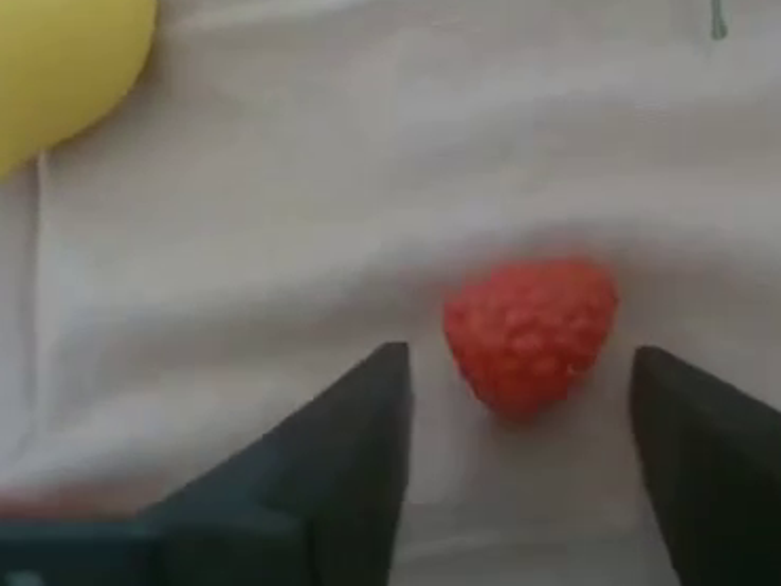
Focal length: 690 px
[INFO] range to the small red bumpy toy raspberry @ (530, 316): 0.102 m
